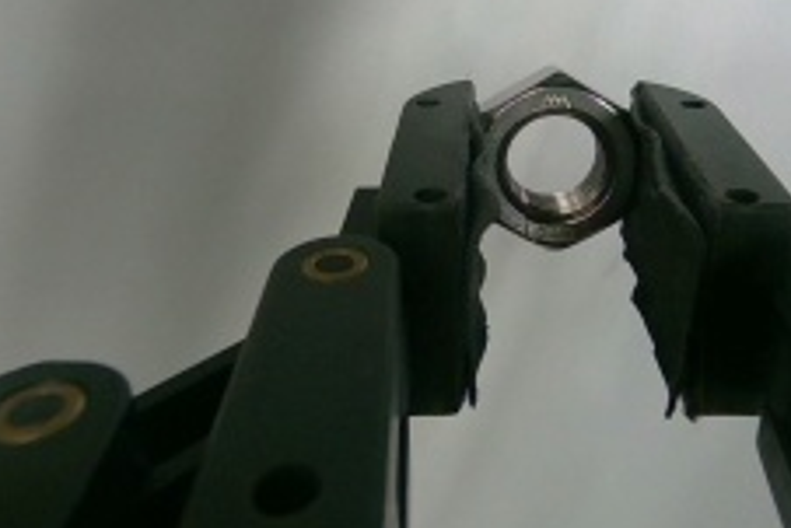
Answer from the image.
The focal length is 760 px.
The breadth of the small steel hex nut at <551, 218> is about 0.019m.
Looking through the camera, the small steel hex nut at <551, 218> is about 0.097m away.
